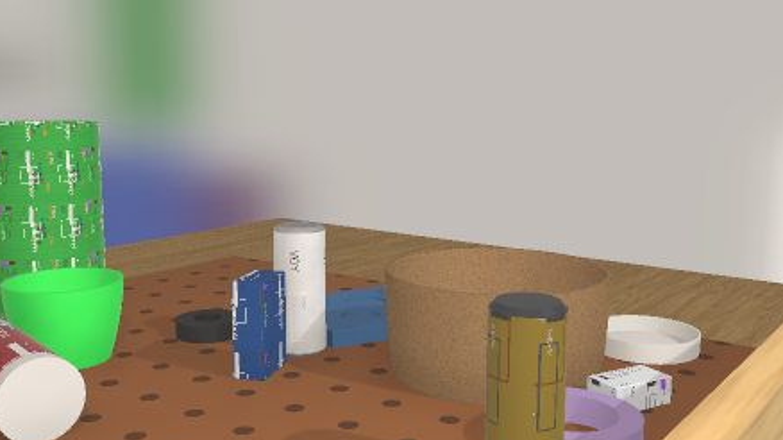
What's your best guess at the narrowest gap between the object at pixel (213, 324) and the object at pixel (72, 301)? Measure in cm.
6.7

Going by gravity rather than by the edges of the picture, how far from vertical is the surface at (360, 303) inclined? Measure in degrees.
89

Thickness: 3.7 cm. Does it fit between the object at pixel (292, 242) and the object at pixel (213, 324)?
yes

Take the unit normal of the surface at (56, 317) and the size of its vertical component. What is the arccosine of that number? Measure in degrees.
82

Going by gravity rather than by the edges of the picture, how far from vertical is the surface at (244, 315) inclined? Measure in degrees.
0

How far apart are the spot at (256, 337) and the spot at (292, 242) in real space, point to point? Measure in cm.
10.6

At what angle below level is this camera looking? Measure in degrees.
9

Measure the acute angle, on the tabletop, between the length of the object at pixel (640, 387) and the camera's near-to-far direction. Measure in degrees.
60

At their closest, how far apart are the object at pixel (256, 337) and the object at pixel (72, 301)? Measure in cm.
13.1

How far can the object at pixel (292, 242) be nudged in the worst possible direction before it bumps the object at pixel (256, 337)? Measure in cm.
1.3

